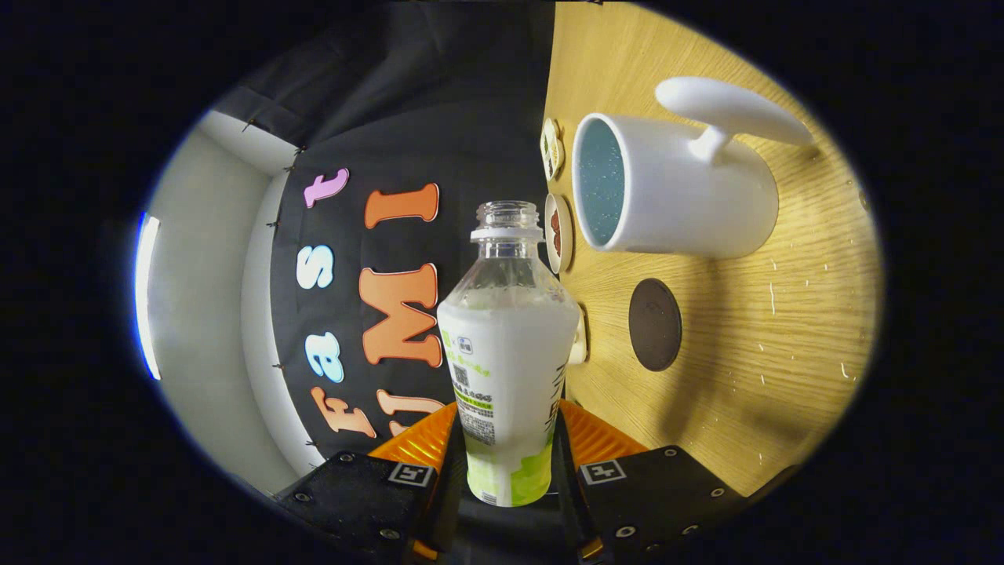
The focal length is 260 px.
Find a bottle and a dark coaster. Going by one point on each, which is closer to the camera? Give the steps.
Bottle: at (507, 315), depth ≈ 8.2 cm
Dark coaster: at (653, 312), depth ≈ 21.3 cm
Compare the depths: 8.2 < 21.3
Answer: bottle
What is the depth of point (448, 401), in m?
0.715
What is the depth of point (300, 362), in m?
0.805
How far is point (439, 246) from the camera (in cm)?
73.6
